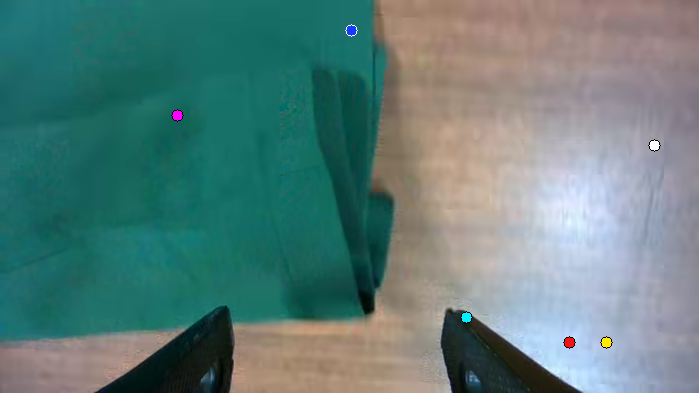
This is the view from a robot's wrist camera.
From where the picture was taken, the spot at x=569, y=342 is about 16.1 centimeters away.
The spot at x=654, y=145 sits 14.8 centimeters from the camera.
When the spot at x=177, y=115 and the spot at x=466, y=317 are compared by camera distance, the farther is the spot at x=177, y=115.
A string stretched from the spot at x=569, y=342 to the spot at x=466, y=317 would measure 11.1 centimeters.
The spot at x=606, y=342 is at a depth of 16.0 centimeters.
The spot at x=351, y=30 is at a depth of 14.4 centimeters.
